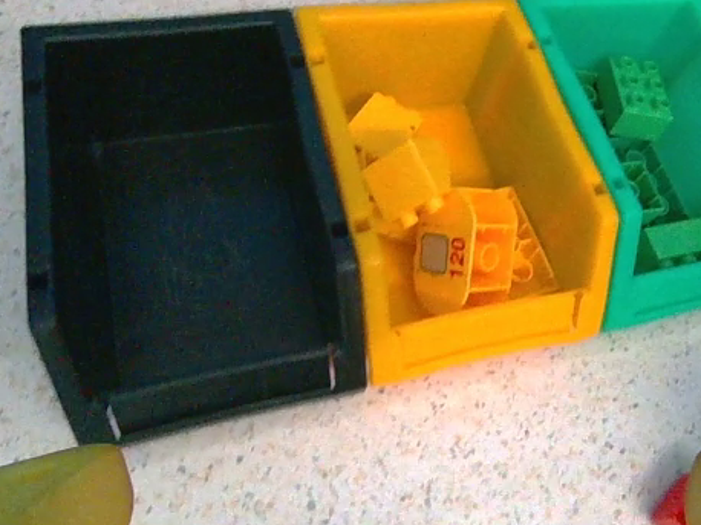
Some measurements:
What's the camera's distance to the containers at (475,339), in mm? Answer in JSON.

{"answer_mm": 274}

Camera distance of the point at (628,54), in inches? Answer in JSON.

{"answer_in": 13.9}

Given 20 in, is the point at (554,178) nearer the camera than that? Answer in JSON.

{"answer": true}

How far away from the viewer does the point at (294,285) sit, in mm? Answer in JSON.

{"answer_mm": 312}

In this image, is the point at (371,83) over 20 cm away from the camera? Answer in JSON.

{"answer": true}

